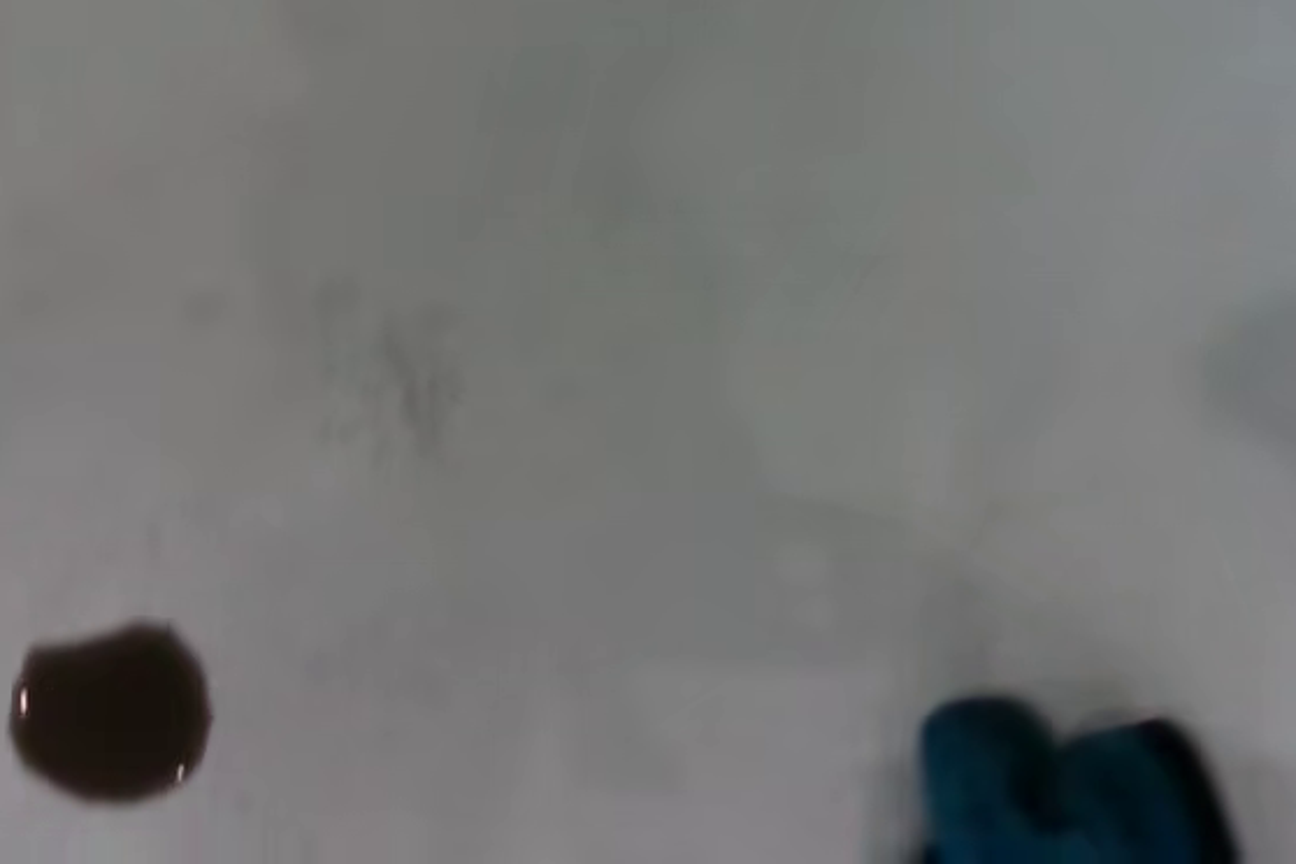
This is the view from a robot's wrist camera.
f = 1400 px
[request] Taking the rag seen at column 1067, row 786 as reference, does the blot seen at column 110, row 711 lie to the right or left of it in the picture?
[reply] Left
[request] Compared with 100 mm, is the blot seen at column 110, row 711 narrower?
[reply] Yep
